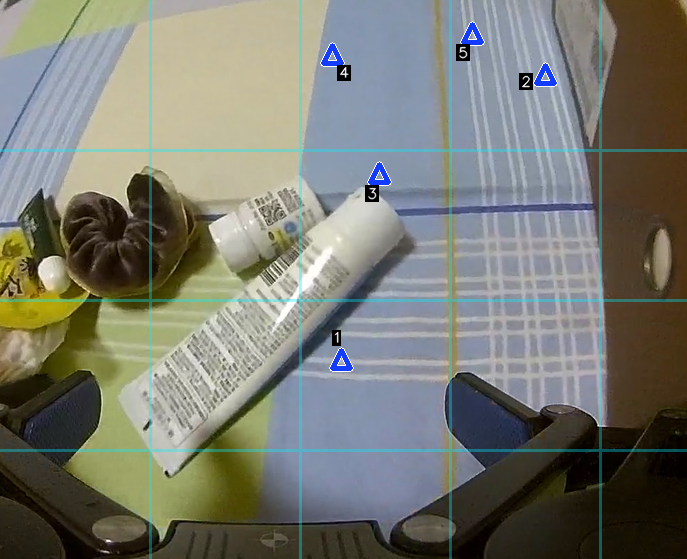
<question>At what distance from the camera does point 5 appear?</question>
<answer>Looking through the camera, point 5 is about 0.275 meters away.</answer>
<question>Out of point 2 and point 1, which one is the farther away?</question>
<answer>Of point 2 and point 1, the one with the larger depth is point 2.</answer>
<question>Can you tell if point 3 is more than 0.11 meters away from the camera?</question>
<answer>Yes</answer>
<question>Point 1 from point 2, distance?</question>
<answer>As the crow flies, point 1 to point 2 is 0.184 meters.</answer>
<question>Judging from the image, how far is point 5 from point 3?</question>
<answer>In the real scene, point 5 and point 3 are separated by 0.113 meters, point to point.</answer>
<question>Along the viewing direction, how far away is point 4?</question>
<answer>Point 4 lies at roughly 0.284 meters from the camera.</answer>
